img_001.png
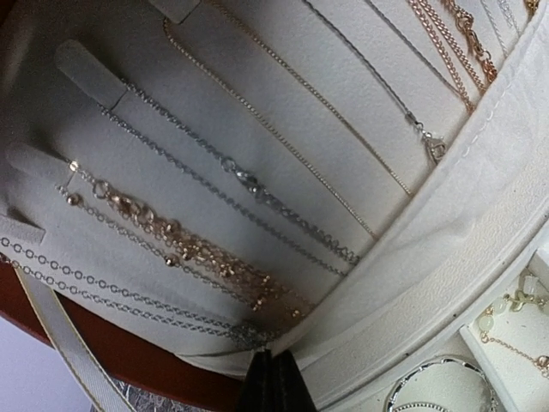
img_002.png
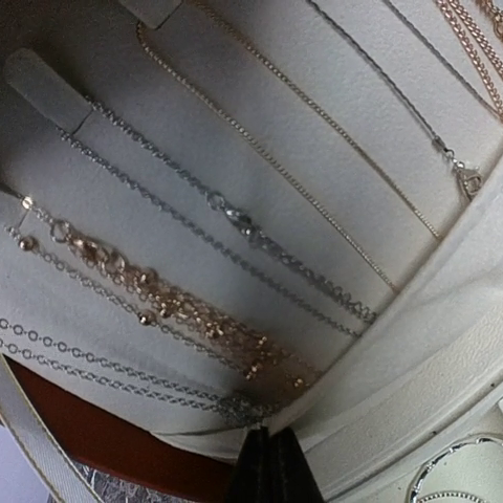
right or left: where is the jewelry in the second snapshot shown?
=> right
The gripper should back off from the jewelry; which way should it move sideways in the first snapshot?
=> left
